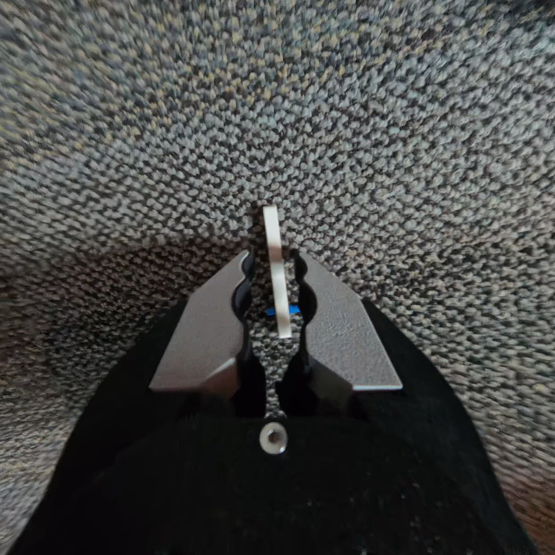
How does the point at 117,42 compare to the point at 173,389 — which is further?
the point at 117,42

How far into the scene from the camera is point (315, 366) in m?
0.069

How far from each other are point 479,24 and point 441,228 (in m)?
0.102

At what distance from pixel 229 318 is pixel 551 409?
0.755 feet

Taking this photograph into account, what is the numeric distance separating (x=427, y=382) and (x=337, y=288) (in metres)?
0.047

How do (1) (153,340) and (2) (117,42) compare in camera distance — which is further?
(2) (117,42)

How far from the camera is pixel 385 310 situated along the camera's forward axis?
0.155 meters

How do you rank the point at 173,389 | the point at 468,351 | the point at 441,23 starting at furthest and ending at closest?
the point at 468,351 > the point at 441,23 > the point at 173,389

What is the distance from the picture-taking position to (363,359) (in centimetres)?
7.1

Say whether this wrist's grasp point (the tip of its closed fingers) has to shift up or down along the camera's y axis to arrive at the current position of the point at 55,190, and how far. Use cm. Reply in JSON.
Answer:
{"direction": "up", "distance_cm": 4.3}

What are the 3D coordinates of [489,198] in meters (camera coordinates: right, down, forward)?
(0.123, -0.046, 0.135)

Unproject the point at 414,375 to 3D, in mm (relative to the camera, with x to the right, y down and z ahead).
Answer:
(39, 28, 66)

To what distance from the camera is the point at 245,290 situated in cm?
10.3

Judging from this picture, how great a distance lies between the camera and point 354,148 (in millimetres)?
136

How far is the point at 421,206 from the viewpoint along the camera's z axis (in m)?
0.139

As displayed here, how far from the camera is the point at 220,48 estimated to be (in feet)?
0.431

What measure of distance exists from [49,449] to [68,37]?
313mm

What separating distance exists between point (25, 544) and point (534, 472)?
0.930ft

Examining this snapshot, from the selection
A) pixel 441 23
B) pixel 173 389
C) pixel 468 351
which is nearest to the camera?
pixel 173 389

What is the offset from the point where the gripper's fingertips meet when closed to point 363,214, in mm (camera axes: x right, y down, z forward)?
(54, -24, -9)

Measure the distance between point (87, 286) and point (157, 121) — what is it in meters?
0.124

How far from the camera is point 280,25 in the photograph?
0.127 m

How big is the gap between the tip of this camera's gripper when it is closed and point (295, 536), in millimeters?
128

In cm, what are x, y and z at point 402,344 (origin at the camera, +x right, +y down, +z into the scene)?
(4.0, 2.2, 7.5)

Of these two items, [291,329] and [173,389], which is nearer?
[173,389]

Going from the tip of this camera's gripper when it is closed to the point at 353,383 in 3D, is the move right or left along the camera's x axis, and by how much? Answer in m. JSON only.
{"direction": "right", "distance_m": 0.022}

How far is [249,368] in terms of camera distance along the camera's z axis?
0.563 ft
